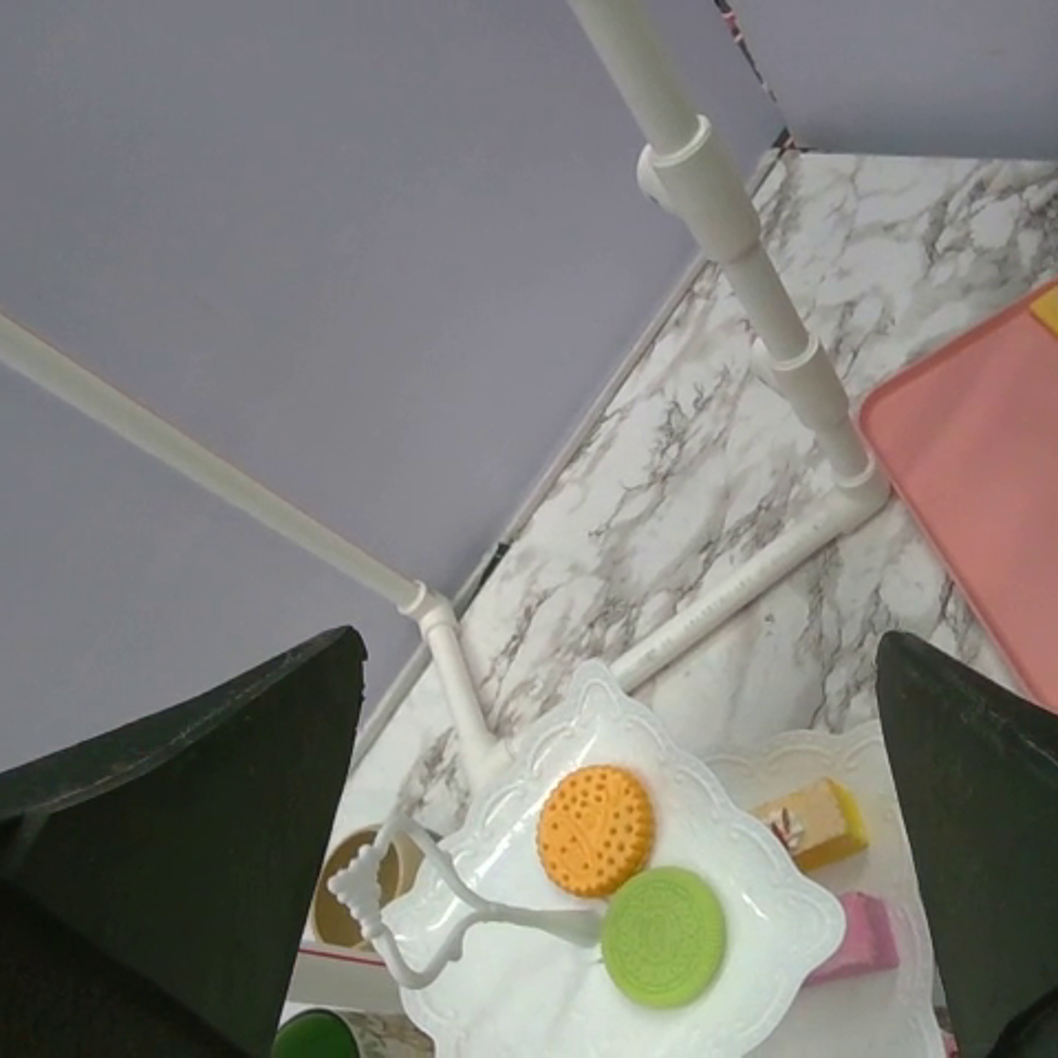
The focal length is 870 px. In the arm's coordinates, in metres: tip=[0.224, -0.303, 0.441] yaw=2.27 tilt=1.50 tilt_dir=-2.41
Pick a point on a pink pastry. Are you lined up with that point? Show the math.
Pink pastry: pixel (867, 948)
Spot straight below the gripper: (1022, 983)
Gap right in the picture ≈ -0.037 m
Gap up in the picture ≈ -0.004 m
Picture right, in the arm's axes = (cos(yaw), sin(yaw)) = (cos(2.27), sin(2.27)) = (-0.644, 0.765)
Picture up, in the arm's axes = (-sin(yaw), cos(yaw)) = (-0.765, -0.644)
Move = gap right × picture right + gap up × picture up = -0.037 × (-0.644, 0.765) + (-0.004) × (-0.765, -0.644) = (0.027, -0.026) m
New position = tip + move = (0.224, -0.303) + (0.027, -0.026) = (0.251, -0.329) m
Length of the move = √(0.027² + (-0.026)²) = 0.037 m
Lined up (within 0.02 m)? 0.037 ≥ 0.02, so no
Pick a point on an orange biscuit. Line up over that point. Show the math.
Orange biscuit: pixel (598, 816)
Spot straight below the gripper: (1022, 983)
Gap right in the picture ≈ -0.103 m
Gap up in the picture ≈ 0.032 m
Picture right, in the arm's axes = (cos(yaw), sin(yaw)) = (cos(2.27), sin(2.27)) = (-0.644, 0.765)
Picture up, in the arm's axes = (-sin(yaw), cos(yaw)) = (-0.765, -0.644)
Move = gap right × picture right + gap up × picture up = -0.103 × (-0.644, 0.765) + 0.032 × (-0.765, -0.644) = (0.042, -0.099) m
New position = tip + move = (0.224, -0.303) + (0.042, -0.099) = (0.266, -0.402) m
Length of the move = √(0.042² + (-0.099)²) = 0.108 m
Lined up already (within 0.02 m)? 0.108 ≥ 0.02, so no
